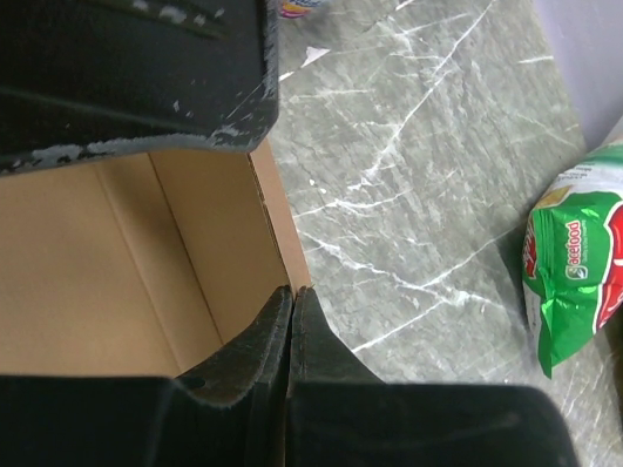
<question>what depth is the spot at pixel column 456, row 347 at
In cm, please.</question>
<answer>39.2 cm</answer>
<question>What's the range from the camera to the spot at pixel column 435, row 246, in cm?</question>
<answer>38.4 cm</answer>
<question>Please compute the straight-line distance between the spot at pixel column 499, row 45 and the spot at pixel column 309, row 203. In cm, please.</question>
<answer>27.0 cm</answer>
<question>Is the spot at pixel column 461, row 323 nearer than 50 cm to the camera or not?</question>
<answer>Yes</answer>
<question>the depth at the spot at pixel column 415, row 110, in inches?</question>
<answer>14.9 in</answer>
